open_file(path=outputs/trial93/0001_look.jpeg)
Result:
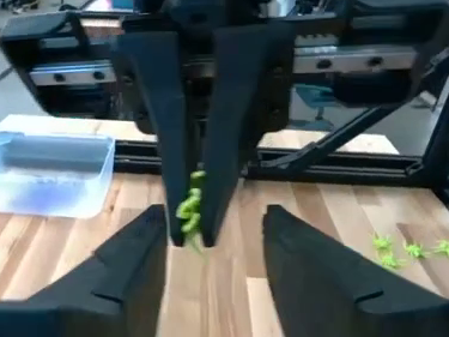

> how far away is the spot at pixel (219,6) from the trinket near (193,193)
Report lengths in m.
0.082 meters
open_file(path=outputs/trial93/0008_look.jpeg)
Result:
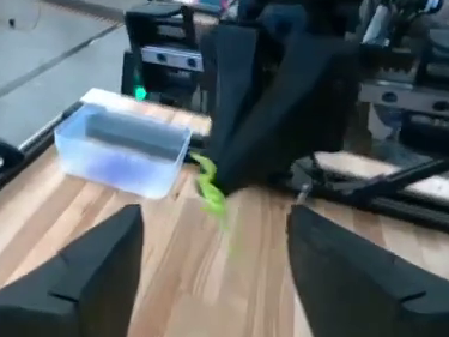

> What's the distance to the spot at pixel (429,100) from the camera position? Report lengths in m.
0.178 meters
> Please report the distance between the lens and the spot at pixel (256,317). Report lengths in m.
0.438 meters
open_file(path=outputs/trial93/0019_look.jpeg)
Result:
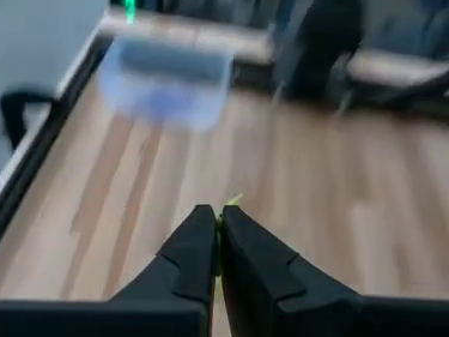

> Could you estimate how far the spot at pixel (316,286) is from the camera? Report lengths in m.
0.066 meters
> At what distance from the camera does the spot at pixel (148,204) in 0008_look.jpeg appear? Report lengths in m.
0.550 meters
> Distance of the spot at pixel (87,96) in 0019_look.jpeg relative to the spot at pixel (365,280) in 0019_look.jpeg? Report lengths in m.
0.461 meters
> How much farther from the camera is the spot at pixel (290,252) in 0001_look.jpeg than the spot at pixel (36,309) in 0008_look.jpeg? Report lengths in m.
0.033 meters
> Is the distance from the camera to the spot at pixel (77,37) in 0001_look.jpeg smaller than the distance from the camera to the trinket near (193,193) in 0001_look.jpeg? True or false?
false
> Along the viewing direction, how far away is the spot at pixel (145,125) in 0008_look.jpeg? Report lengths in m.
0.637 meters
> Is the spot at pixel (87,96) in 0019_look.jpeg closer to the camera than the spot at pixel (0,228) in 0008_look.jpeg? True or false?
false
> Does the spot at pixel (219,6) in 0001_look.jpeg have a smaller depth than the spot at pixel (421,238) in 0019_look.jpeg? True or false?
true
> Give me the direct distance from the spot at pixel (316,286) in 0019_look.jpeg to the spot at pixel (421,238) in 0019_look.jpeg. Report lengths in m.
0.507 meters
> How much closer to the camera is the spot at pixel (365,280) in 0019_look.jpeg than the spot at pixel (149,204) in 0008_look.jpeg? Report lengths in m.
0.093 meters
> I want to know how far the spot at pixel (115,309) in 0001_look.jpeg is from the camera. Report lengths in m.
0.054 meters
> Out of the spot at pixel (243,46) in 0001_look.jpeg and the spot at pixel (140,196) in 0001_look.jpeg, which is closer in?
the spot at pixel (243,46) in 0001_look.jpeg
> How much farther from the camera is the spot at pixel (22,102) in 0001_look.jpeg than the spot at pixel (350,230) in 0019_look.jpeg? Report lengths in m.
2.275 meters
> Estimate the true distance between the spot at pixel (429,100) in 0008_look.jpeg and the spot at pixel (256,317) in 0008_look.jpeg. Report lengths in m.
0.329 meters
